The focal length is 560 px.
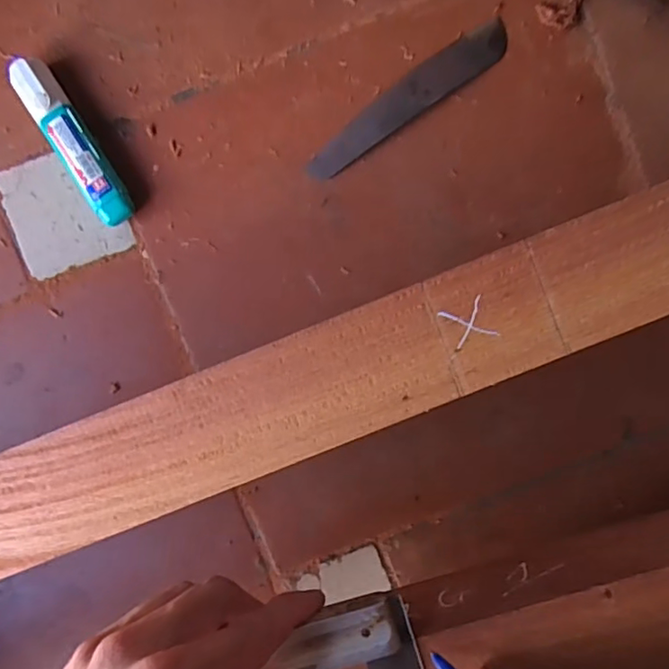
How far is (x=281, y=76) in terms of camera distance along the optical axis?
358mm

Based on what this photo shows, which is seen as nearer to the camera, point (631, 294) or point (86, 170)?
point (631, 294)

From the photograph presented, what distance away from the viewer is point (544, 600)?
249mm

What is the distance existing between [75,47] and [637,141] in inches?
13.66

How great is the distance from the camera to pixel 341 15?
355 mm

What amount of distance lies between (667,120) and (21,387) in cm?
43.4

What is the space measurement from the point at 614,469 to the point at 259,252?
0.264 m

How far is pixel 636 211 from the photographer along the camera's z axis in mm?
242

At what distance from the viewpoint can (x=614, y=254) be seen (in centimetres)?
24.4

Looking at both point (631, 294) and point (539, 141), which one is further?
point (539, 141)

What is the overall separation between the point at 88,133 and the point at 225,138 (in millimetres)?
82

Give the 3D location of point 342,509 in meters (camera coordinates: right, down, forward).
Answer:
(0.005, 0.115, 0.361)

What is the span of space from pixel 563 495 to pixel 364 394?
17.8 centimetres

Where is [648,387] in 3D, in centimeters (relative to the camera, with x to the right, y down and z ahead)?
(19.8, 3.4, 34.7)

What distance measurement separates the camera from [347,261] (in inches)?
14.01

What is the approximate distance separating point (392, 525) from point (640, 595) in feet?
0.498

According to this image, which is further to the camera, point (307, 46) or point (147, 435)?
point (307, 46)

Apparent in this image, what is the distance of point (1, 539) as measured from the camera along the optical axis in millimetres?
261

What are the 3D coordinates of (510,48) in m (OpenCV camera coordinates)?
(0.106, -0.171, 0.346)

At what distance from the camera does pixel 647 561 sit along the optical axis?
0.826 feet

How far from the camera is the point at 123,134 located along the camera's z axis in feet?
1.188
